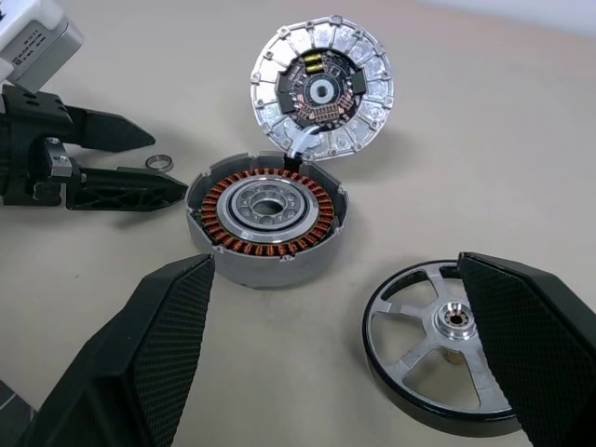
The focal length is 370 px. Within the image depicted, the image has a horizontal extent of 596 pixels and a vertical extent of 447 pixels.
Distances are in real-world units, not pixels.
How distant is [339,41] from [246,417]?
219 millimetres

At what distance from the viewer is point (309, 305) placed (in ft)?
0.646

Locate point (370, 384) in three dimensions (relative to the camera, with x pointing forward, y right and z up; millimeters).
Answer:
(169, 35, -72)

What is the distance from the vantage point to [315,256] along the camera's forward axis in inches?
7.58

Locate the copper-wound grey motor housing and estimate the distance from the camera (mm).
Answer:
(265, 215), 210 mm

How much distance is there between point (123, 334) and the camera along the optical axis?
0.197 feet

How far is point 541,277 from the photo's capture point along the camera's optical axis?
0.074m

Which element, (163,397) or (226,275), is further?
(226,275)

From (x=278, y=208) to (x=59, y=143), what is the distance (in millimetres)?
126

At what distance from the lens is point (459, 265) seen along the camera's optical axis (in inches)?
4.01

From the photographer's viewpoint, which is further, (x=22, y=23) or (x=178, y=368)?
(x=22, y=23)

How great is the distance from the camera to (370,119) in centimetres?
23.8

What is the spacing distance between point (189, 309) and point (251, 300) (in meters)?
0.121

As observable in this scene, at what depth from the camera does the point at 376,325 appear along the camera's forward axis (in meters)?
0.186

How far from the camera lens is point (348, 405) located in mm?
162

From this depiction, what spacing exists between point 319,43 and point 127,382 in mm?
232

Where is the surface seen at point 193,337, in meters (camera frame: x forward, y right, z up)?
(0.083, -0.023, -0.025)
